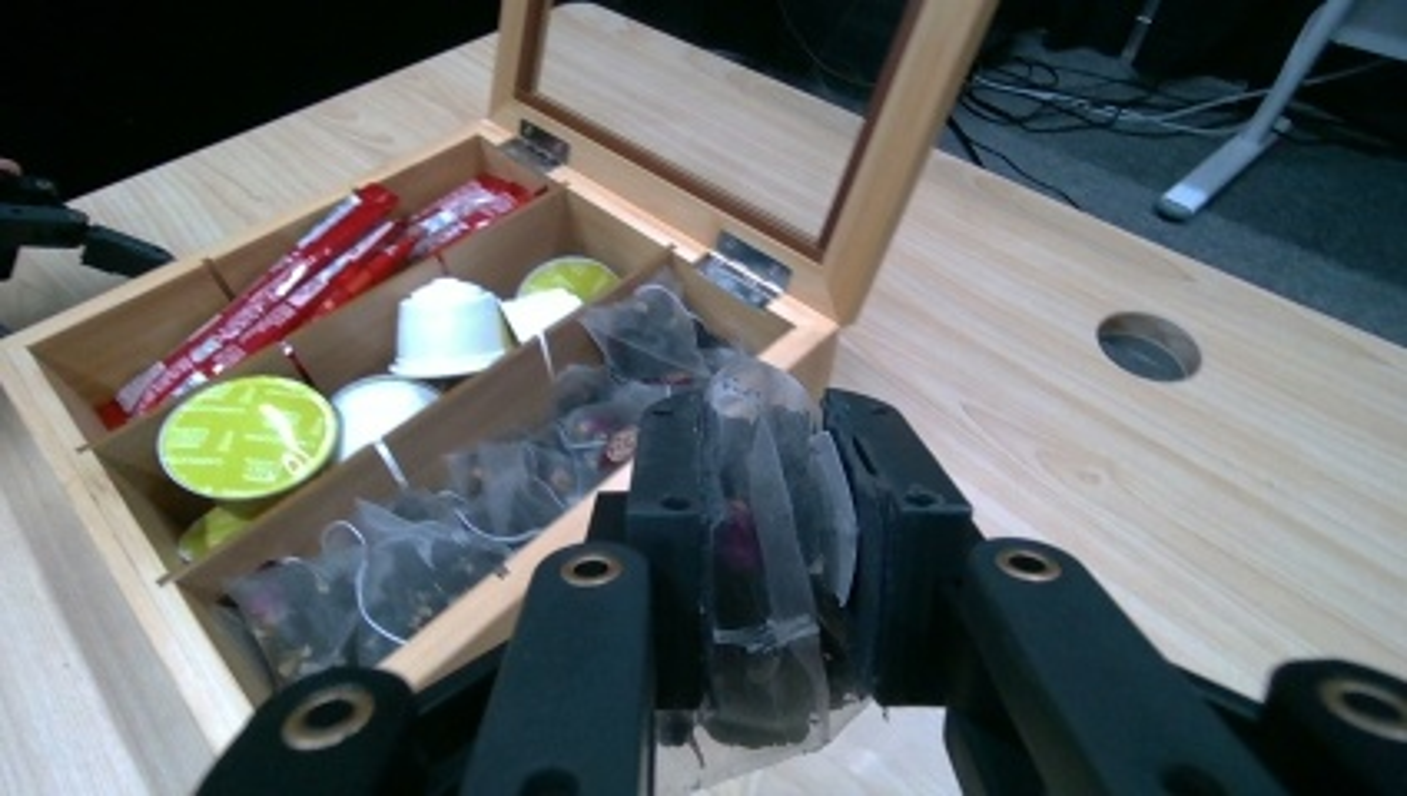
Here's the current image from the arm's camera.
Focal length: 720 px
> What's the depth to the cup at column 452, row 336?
Its depth is about 28.0 centimeters.
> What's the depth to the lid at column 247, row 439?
Its depth is about 24.4 centimeters.
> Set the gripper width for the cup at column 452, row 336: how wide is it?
3.9 centimeters, roughly.
